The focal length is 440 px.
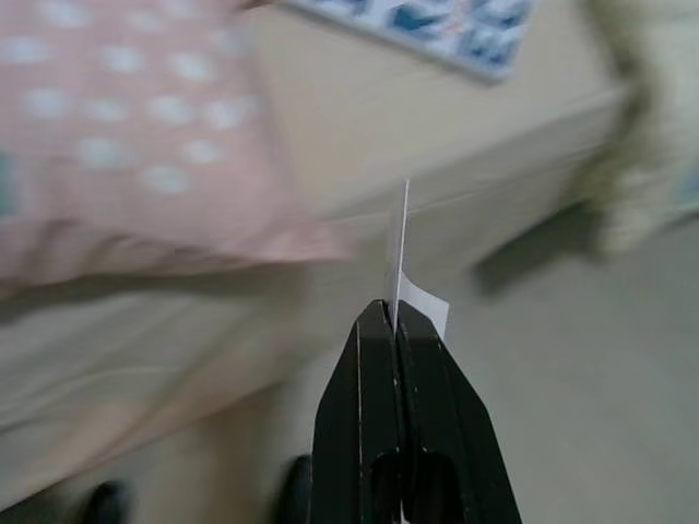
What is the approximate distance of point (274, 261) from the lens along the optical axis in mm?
258

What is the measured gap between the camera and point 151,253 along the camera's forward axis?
24.5cm

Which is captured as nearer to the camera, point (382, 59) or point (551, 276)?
point (382, 59)

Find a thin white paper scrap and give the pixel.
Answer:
[402, 280]

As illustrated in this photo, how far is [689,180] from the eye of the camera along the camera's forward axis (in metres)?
0.467

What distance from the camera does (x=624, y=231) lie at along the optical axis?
0.501 metres

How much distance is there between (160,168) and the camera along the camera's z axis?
217 millimetres

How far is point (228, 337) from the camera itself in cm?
39.5

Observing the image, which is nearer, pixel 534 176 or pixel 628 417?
pixel 534 176

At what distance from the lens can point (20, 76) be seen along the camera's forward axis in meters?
0.199

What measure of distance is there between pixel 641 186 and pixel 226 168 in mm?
446

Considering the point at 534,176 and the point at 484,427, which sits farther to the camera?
the point at 534,176

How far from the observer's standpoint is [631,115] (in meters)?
0.450

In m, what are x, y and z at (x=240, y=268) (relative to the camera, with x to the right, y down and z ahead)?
(-0.069, 0.009, 0.282)

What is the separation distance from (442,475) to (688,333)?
1029 mm

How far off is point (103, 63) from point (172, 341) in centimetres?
21.9

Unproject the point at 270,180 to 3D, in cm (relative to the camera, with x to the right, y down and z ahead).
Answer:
(-4.2, -4.0, 23.9)

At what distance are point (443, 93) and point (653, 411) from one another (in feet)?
2.586
